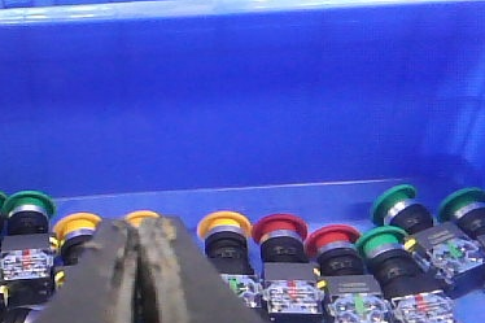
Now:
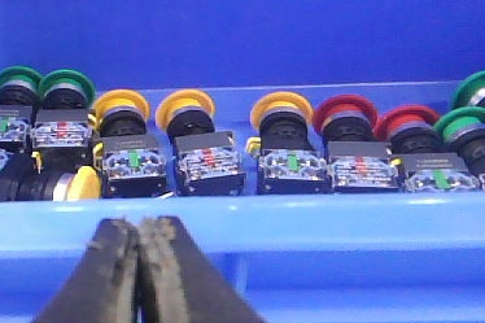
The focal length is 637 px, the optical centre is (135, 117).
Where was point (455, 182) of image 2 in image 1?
[371, 306]
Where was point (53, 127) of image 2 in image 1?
[18, 257]
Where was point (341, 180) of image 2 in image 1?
[275, 306]
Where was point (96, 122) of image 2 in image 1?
[57, 244]
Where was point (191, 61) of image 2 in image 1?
[143, 171]
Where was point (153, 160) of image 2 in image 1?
hidden
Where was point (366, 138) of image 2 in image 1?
[297, 258]
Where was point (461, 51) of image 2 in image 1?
[382, 156]
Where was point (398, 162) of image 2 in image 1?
[324, 285]
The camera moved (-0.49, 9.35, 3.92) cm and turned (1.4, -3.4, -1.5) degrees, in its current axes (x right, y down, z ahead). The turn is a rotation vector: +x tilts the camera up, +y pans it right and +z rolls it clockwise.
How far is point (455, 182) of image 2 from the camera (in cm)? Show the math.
Match in image 1: (371, 306)
Lens distortion: small
Without the rotation = (371, 306) rotated by (-1.4, 3.4, 1.5) degrees = (412, 335)
Shift in y = 335 - 182 = 153 px
Pixels from centre = 335 - 117 = 218 px
Depth = (focal length · move down - pixels from centre · move ahead) / shift = (637 · 9.35 - 218 · 3.92) / 153 = (5955.95 - 854.56) / 153 = 5101.39 / 153 = 33.3 cm
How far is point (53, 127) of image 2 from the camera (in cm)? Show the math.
Match in image 1: (18, 257)
Lens distortion: small
Without the rotation = (18, 257) rotated by (-1.4, 3.4, 1.5) degrees = (52, 269)
Shift in y = 269 - 127 = 142 px
Pixels from centre = 269 - 117 = 152 px
Depth = (focal length · move down - pixels from centre · move ahead) / shift = (637 · 9.35 - 152 · 3.92) / 142 = (5955.95 - 595.84) / 142 = 5360.11 / 142 = 37.7 cm
